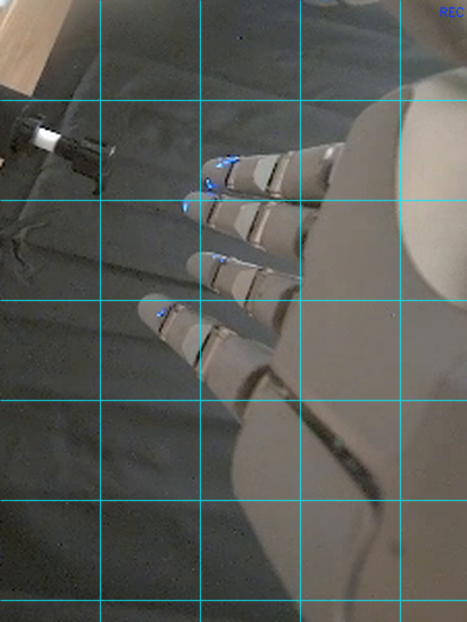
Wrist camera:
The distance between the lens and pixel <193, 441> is 648 mm.
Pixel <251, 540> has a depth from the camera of 640 mm.
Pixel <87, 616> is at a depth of 589 mm.
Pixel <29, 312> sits 628 mm from the camera.
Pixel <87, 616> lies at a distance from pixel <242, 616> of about 161 mm.
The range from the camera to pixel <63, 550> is 594 mm.
